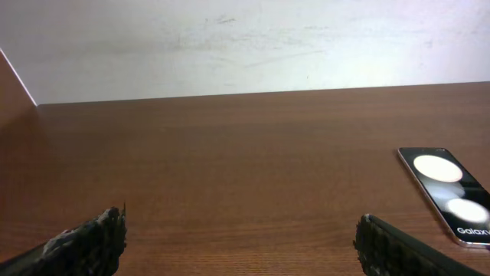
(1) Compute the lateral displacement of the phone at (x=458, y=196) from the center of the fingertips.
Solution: 26.5 cm to the right
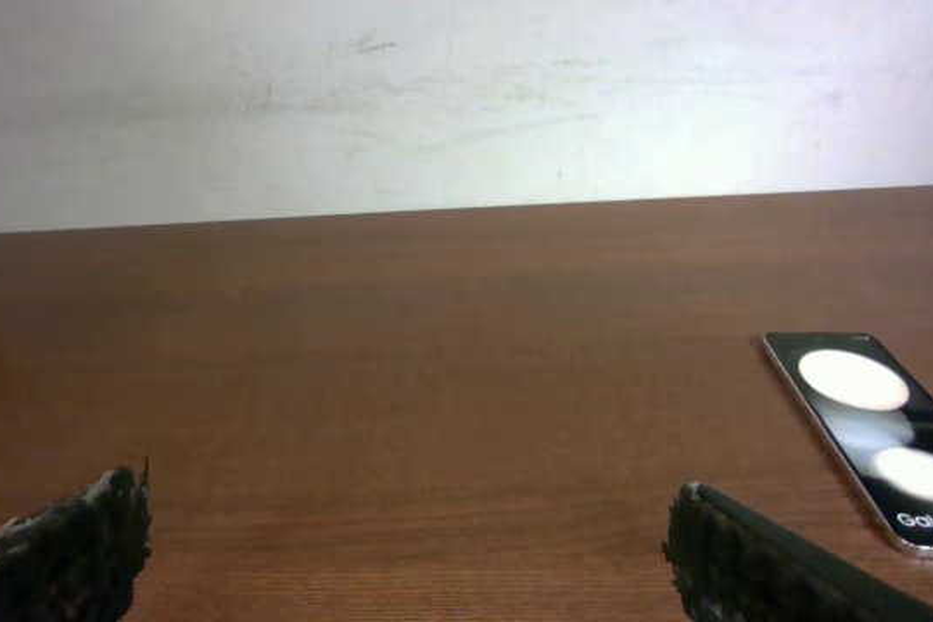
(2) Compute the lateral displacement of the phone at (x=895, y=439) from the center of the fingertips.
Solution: 26.5 cm to the right
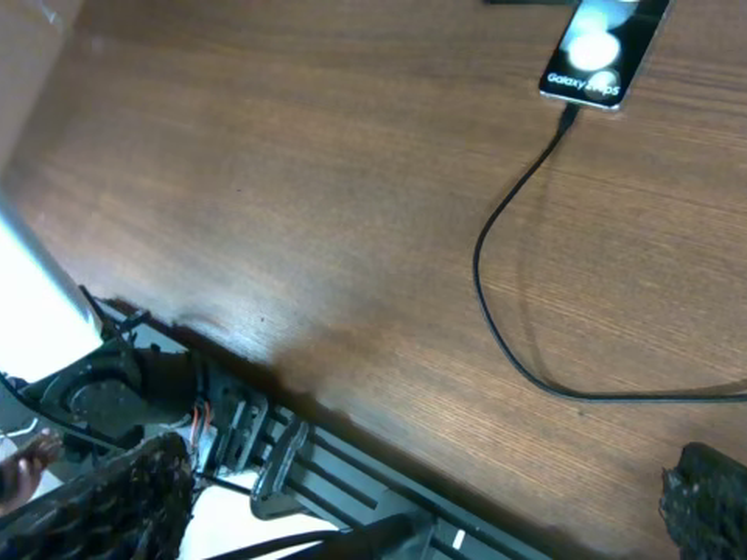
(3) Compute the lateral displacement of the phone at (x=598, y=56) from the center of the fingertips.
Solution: 12.7 cm to the right
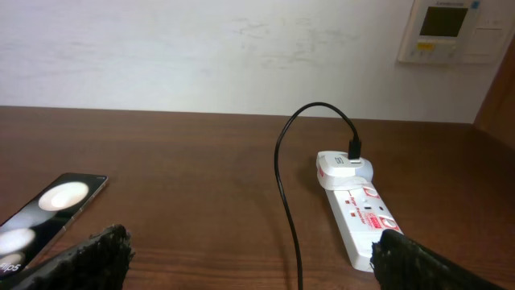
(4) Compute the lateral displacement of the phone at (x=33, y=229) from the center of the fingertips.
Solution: 25.6 cm to the left
